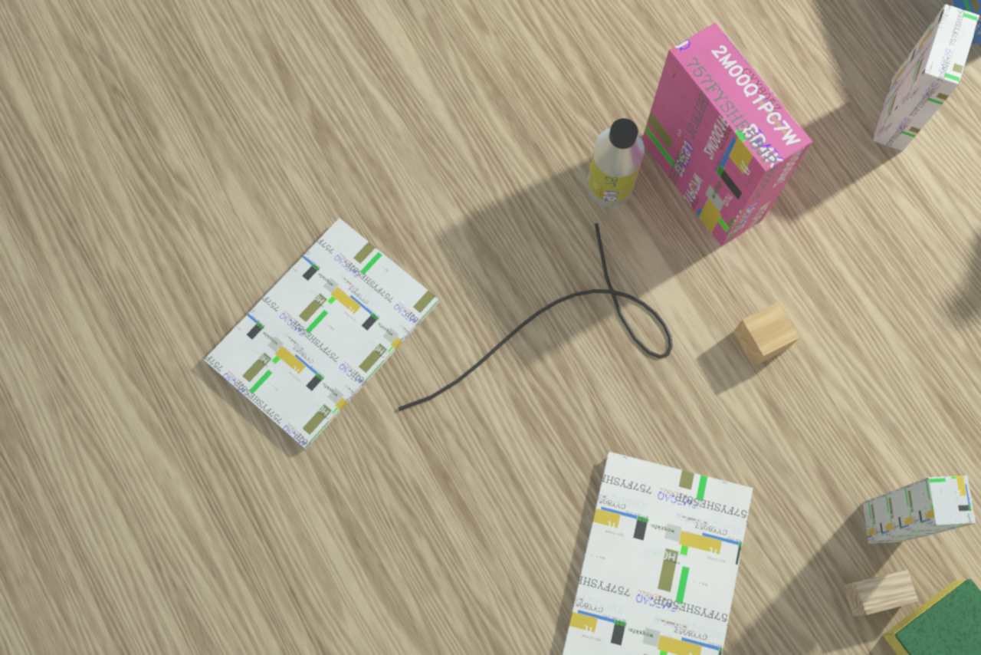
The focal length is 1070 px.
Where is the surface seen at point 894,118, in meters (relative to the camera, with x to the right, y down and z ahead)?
(0.465, -0.241, 1.228)

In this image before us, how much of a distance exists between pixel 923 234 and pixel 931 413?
215 mm

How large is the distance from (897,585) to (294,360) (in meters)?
0.684

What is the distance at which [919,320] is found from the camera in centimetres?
122.2

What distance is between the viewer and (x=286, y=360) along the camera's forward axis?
3.920 feet

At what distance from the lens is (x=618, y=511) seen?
1.145 m

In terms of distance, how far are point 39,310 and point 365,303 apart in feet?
1.232

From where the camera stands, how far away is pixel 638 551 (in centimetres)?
113.3

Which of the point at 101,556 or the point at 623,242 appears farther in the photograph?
the point at 623,242

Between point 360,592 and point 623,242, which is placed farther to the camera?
point 623,242

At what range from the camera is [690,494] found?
3.774ft

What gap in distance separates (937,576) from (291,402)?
2.373 ft

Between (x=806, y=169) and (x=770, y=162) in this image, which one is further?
(x=806, y=169)

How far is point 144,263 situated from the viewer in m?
1.241

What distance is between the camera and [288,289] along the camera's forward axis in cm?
121.9

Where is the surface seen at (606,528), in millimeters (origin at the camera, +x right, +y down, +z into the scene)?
(124, 215, 1140)

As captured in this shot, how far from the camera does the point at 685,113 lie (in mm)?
1134
